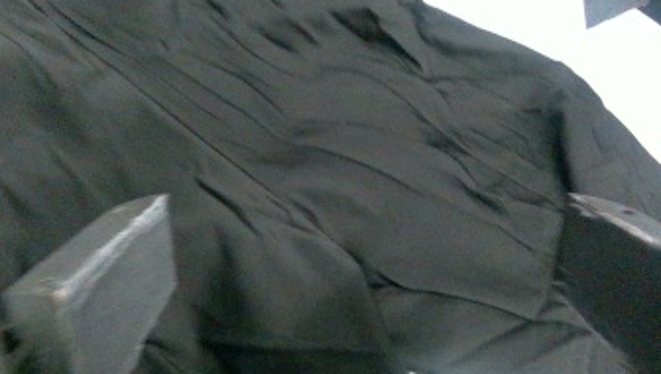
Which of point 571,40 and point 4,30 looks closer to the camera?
point 4,30

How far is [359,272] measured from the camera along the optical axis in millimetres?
149

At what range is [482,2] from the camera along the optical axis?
0.946 feet

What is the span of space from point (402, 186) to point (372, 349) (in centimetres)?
7.1

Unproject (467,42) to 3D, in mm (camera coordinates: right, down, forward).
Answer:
(80, -84, 249)

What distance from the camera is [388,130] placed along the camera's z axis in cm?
19.5

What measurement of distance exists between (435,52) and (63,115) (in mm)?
183

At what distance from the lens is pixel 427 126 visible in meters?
0.205

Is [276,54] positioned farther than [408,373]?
Yes

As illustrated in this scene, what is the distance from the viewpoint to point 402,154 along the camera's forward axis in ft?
0.625

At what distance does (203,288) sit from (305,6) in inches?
5.95

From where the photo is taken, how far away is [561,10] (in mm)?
324

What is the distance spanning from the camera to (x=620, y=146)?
0.809 ft

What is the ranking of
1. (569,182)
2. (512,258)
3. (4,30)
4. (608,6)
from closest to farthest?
(4,30) → (512,258) → (569,182) → (608,6)

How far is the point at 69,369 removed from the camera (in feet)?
0.188

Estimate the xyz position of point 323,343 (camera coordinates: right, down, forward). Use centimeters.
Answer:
(-0.2, 4.9, 13.3)

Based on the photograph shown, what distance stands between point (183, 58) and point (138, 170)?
56mm

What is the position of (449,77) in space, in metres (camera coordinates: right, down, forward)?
(0.064, -0.059, 0.231)

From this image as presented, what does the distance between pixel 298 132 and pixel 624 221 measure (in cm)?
12.3

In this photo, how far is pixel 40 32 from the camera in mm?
153

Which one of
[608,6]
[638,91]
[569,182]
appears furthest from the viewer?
[638,91]

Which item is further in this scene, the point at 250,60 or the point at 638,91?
the point at 638,91

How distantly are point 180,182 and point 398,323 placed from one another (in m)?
0.090
